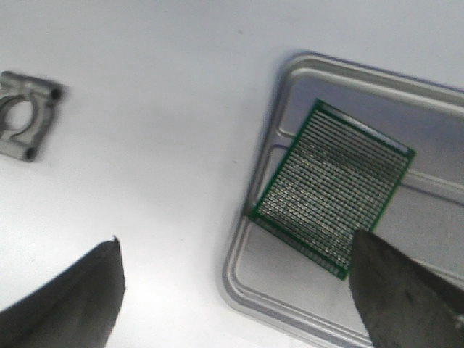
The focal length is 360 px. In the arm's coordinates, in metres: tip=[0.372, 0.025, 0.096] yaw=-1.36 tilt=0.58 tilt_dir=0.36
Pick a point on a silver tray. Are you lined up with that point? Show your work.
Silver tray: pixel (272, 284)
Going straight down, the gripper lands at: (254, 255)
Gap right in the image ≈ 0.010 m
Gap up in the image ≈ -0.015 m
Image right, in the arm's axes = (cos(yaw), sin(yaw)) = (cos(-1.36), sin(-1.36)) = (0.209, -0.978)
Image up, in the arm's axes = (-sin(yaw), cos(yaw)) = (0.978, 0.209)
Move = gap right × image right + gap up × image up = 0.010 × (0.209, -0.978) + (-0.015) × (0.978, 0.209) = (-0.013, -0.013) m
Goal = tip + move = (0.372, 0.025) + (-0.013, -0.013) = (0.359, 0.012) m
Distance to move = √((-0.013)² + (-0.013)²) = 0.018 m
Lined up (within 0.02 m)? 0.018 < 0.02, so yes
